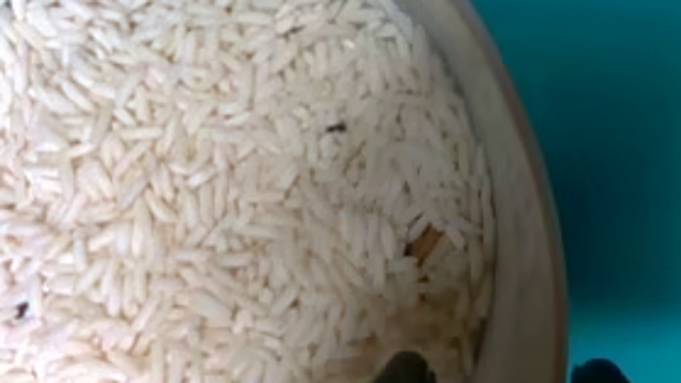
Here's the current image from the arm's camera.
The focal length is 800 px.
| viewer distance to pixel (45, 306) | 13.2 cm |
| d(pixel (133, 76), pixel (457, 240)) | 5.4 cm |
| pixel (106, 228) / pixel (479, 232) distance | 5.6 cm |
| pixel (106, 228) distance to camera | 12.9 cm |
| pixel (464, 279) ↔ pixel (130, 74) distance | 5.8 cm |
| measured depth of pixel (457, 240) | 11.4 cm |
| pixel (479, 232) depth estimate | 11.3 cm |
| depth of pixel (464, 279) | 11.4 cm |
